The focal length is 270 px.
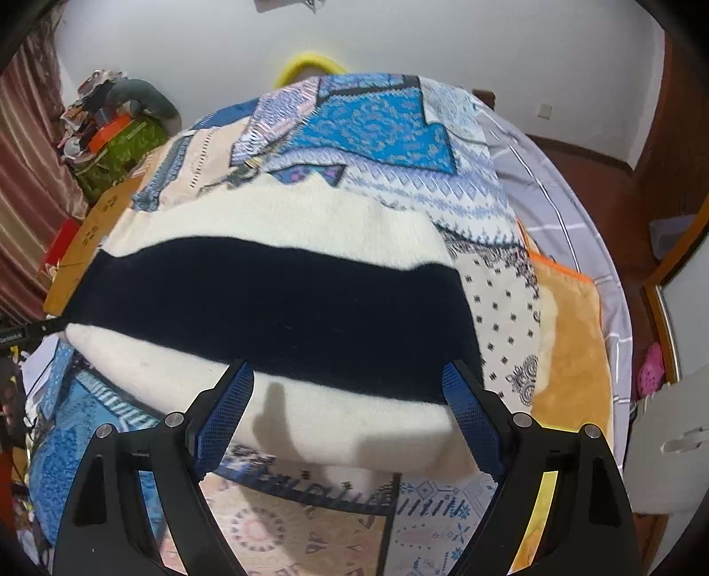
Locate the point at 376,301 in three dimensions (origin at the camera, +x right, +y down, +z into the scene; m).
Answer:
(0.020, 0.004, 0.178)

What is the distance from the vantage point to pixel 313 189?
238mm

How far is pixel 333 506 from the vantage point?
0.416 feet

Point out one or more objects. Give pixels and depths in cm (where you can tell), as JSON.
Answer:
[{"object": "yellow hoop", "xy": [310, 67]}, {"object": "wide dark navy band", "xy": [275, 306]}, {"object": "orange fleece blanket", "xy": [572, 337], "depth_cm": 20.6}, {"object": "patchwork bedspread", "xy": [377, 129], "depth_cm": 40.3}]

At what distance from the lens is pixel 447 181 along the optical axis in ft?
1.027

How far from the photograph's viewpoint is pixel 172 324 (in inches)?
6.69

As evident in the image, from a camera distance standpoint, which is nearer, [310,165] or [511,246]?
[511,246]

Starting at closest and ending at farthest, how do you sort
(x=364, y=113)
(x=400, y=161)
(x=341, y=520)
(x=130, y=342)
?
1. (x=341, y=520)
2. (x=130, y=342)
3. (x=400, y=161)
4. (x=364, y=113)

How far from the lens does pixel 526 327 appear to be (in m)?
0.219

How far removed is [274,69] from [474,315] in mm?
1470

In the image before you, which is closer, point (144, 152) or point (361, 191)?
point (361, 191)

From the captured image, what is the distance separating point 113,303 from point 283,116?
0.499 meters

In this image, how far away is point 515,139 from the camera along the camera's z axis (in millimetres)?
367

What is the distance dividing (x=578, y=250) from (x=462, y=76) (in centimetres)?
125.3

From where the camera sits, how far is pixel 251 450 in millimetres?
139

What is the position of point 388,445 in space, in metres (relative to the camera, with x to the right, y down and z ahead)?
(0.022, 0.079, 0.128)

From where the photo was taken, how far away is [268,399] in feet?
0.464

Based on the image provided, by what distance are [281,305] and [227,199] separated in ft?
0.512
